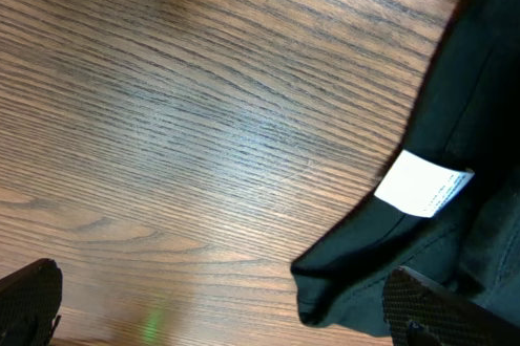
Would you say the dark fabric at [483, 126] is left or right of the gripper?
(A) right
(B) left
Answer: (A) right
how far forward must the claw go to be level with the dark fabric at [483, 126]
(A) 3.1cm
(B) 5.8cm
(C) 10.7cm
(D) 20.0cm
Answer: (B) 5.8cm
vertical distance from gripper axis to the dark fabric at [483, 126] (end-effector frame)?
(A) up by 2.4cm
(B) down by 2.4cm
Answer: (A) up by 2.4cm
